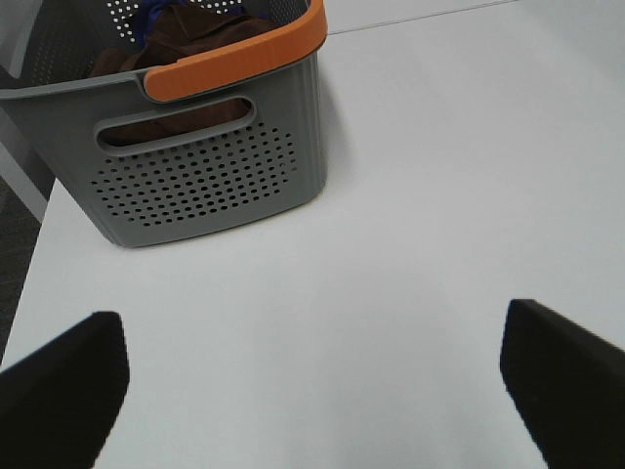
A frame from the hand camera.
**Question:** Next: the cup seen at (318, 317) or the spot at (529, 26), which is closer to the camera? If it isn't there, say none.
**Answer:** none

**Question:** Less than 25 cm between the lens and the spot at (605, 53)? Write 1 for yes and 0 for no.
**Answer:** 0

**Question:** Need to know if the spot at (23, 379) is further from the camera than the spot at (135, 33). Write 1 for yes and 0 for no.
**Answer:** 0

